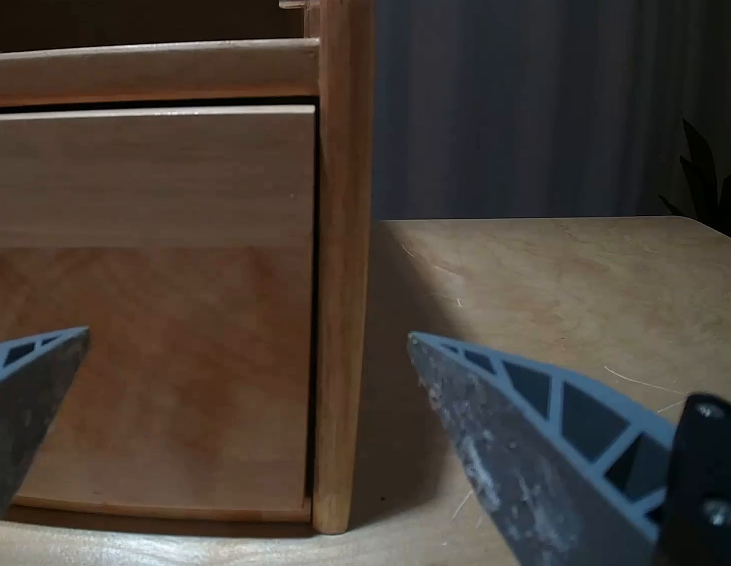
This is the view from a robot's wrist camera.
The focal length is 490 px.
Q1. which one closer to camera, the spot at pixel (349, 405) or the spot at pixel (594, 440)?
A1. The spot at pixel (594, 440).

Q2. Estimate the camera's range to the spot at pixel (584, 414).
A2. 8 centimeters.

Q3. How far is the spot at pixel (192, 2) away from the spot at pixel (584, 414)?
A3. 47 centimeters.

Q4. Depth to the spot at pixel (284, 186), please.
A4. 12 centimeters.

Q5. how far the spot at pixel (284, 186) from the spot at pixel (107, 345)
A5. 7 centimeters.

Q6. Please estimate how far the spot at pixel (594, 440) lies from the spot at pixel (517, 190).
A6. 113 centimeters.

